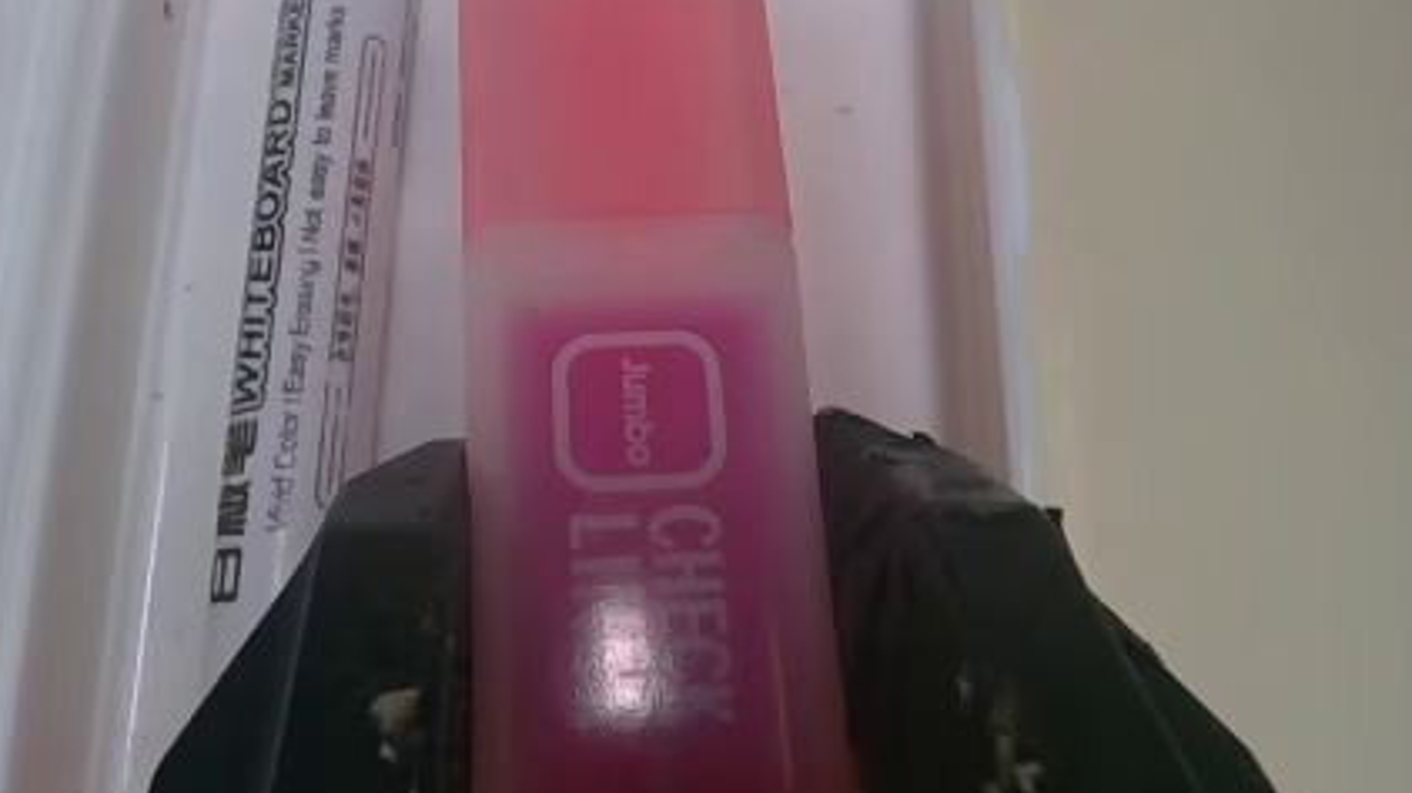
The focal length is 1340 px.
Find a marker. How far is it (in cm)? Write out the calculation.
Position in the image: (306, 393)
Edges: (250, 228), (389, 242)
Size in pixels = √((389 - 250)² + (242 - 228)²) = 140 px
True size ≈ 1.2 cm
Distance from the camera = focal length × true size / size in pixels = 1340 × 1.2 / 140 = 11.5 cm
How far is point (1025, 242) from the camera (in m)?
0.12
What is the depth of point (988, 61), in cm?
12.6
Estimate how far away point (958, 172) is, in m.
0.12
